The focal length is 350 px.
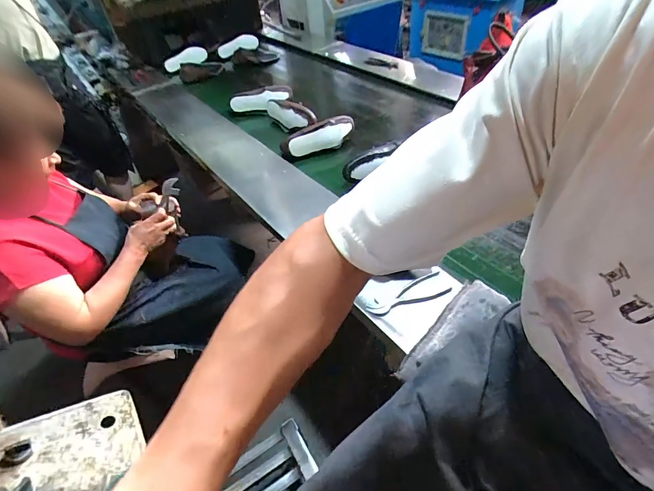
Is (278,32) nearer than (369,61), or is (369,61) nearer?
(369,61)

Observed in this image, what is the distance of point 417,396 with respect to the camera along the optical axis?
1.635 feet

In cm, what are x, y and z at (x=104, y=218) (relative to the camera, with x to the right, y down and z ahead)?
(-58.8, -7.1, 92.3)

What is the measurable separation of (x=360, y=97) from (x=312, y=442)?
142.2cm

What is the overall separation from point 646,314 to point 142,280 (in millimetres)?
1113

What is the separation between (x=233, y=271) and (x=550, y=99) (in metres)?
1.069

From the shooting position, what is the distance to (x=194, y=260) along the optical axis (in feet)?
3.700

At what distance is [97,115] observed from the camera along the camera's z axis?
1686mm

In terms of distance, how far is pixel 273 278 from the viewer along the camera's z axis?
0.271m

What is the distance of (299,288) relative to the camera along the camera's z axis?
0.266 meters

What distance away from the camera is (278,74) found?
6.978 feet

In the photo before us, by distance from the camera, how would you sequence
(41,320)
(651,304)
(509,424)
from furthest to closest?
(41,320) > (509,424) > (651,304)

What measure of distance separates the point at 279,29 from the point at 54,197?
205.3 cm

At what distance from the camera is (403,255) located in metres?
0.276

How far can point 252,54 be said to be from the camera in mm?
2196

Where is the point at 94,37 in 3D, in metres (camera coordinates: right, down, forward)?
(-1.343, -1.201, 2.014)

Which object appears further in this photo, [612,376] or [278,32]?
[278,32]

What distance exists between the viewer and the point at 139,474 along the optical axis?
0.209 meters

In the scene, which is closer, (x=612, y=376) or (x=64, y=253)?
(x=612, y=376)

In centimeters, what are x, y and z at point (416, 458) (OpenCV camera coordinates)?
(12.0, 28.4, 46.5)

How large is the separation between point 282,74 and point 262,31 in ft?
1.640

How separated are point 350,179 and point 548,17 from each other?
2.913 ft

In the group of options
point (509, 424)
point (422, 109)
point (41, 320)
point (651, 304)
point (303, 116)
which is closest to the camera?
point (651, 304)
